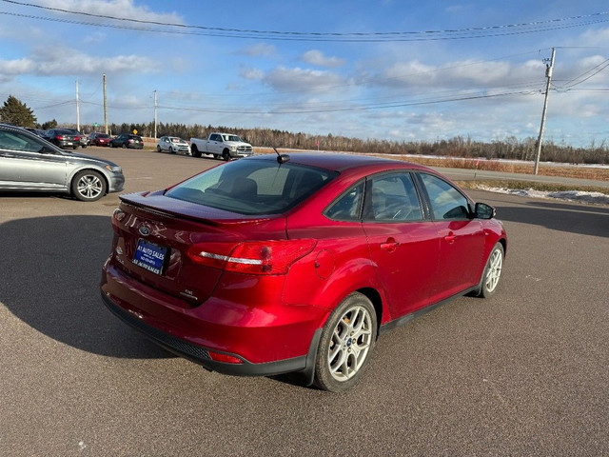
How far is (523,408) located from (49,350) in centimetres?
349

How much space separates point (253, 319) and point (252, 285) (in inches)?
8.0

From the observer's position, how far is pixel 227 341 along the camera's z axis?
8.86 feet

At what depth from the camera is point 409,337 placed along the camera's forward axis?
4.18 meters

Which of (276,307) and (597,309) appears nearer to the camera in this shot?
(276,307)

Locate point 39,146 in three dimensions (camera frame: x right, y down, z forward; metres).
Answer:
(-5.47, -1.70, 9.43)

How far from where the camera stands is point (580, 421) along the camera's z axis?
299 centimetres

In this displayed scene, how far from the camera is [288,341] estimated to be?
2.81 meters

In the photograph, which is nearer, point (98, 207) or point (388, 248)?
point (388, 248)

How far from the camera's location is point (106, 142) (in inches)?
1957

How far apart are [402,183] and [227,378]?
2.14 meters

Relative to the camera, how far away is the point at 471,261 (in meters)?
4.72

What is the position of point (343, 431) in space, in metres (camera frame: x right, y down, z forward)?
(0.24, 1.23, 2.77)

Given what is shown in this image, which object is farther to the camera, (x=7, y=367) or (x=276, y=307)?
(x=7, y=367)

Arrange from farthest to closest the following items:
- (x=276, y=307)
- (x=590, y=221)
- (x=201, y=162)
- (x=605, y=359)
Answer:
(x=201, y=162), (x=590, y=221), (x=605, y=359), (x=276, y=307)

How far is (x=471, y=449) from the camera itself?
2.66m

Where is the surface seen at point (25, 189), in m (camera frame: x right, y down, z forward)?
(-5.73, -0.79, 9.38)

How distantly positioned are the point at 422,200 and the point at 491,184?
20924 mm

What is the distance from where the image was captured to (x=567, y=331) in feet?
14.8

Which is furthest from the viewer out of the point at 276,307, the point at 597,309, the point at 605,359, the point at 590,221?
the point at 590,221

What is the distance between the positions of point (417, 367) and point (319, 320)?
3.88ft

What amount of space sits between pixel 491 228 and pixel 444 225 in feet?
4.08

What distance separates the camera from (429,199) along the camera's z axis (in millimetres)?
4156
